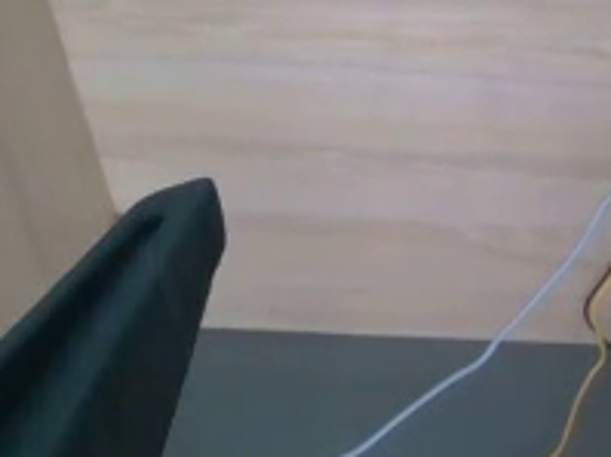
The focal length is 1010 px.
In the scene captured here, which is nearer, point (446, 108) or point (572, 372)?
point (446, 108)

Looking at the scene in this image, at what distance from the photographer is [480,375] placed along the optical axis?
50.86 inches

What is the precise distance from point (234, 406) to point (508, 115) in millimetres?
512

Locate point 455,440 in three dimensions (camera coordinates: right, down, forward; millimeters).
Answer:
(183, 258, 1242)

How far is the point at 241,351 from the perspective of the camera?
1.379m

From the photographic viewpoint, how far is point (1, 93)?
39.69 inches

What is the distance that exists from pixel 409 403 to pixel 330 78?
1.416ft

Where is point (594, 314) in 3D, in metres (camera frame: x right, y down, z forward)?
(0.365, 0.111, 1.273)

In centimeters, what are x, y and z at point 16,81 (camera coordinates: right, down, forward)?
(-25.4, -13.4, 103.5)

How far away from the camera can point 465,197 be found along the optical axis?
117.5 centimetres

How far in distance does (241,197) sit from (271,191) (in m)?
0.043

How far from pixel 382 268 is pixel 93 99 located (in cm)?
37.9

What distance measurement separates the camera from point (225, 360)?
1.375m

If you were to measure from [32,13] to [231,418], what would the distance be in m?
0.528

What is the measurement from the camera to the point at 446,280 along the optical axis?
1.284 metres

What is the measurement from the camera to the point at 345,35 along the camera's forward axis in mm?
1052

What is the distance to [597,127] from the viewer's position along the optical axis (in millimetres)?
1064

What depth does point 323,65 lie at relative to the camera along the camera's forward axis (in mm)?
1084

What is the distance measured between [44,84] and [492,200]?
477 mm
